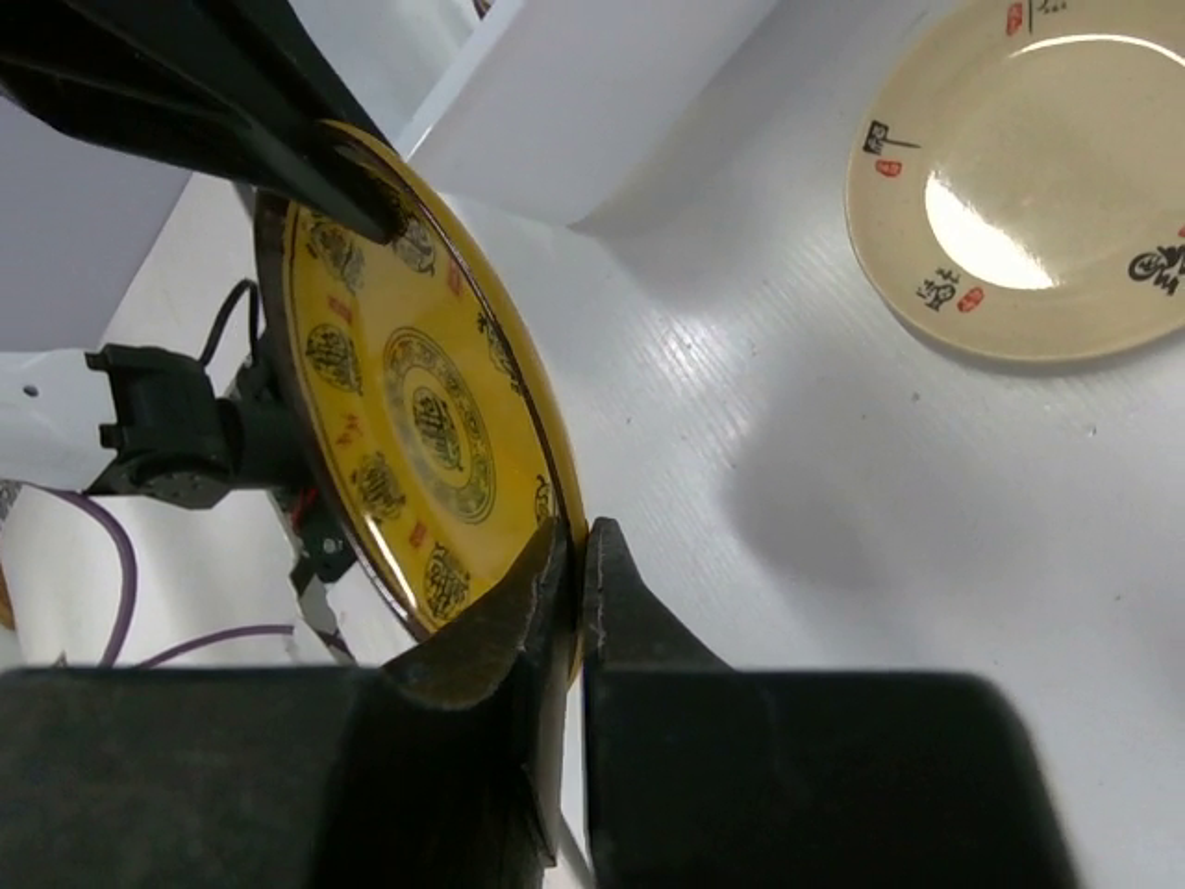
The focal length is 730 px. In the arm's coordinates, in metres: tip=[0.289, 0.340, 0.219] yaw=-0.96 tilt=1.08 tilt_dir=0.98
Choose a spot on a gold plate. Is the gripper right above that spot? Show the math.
Gold plate: pixel (410, 365)
Where the gripper would land: (860, 518)
Error right in the image ≈ -0.061 m
Error up in the image ≈ 0.042 m
Image right, in the arm's axes = (cos(yaw), sin(yaw)) = (cos(-0.96), sin(-0.96)) = (0.574, -0.819)
Image up, in the arm's axes = (-sin(yaw), cos(yaw)) = (0.819, 0.574)
Move = error right × image right + error up × image up = -0.061 × (0.574, -0.819) + 0.042 × (0.819, 0.574) = (-0.001, 0.074) m
Target = tip + move = (0.289, 0.340) + (-0.001, 0.074) = (0.288, 0.414) m
Length of the move = √((-0.001)² + 0.074²) = 0.074 m
Lined up (within 0.02 m)? 0.074 ≥ 0.02, so no
